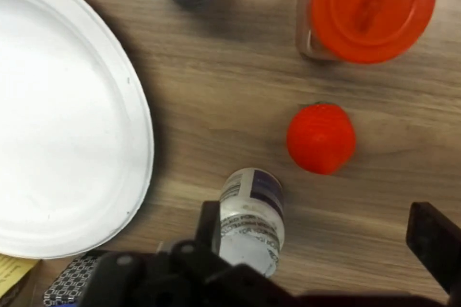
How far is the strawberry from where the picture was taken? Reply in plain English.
Somewhere near 8.1 inches.
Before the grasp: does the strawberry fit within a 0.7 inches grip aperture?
no
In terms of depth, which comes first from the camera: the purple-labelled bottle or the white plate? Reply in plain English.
the purple-labelled bottle
